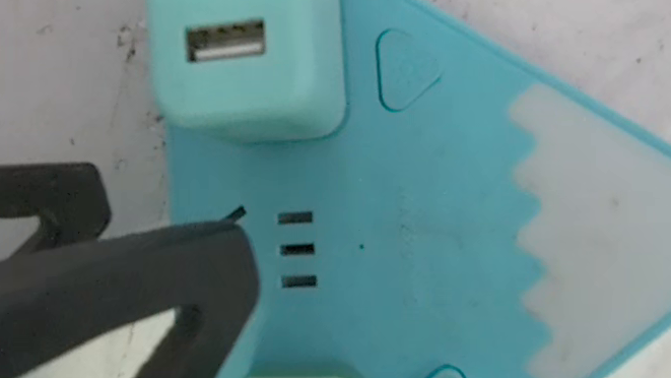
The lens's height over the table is 18.1 centimeters.
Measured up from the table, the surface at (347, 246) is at 3.7 centimeters.
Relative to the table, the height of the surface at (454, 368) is 4.1 centimeters.
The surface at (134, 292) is 8.4 centimeters above the table.
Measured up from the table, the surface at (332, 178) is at 3.7 centimeters.
